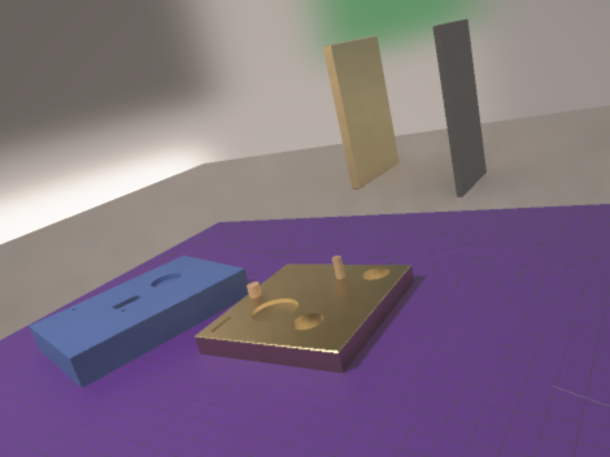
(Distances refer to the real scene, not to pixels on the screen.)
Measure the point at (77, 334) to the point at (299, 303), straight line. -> 20.1cm
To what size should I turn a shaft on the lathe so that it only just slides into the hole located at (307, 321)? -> 2.6cm
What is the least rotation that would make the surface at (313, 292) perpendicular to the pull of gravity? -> 0 degrees
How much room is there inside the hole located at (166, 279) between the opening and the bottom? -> 0.6cm
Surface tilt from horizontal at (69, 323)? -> 0 degrees
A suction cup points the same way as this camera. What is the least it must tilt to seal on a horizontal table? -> 74 degrees
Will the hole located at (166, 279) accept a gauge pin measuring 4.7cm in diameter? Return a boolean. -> false
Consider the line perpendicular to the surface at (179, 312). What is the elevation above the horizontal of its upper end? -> 1 degree
